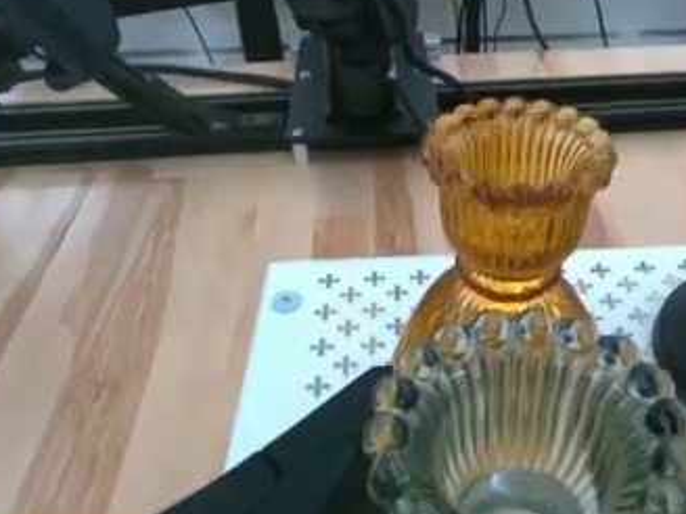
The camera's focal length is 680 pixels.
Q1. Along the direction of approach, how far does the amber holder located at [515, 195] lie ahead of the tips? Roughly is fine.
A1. around 3 centimeters

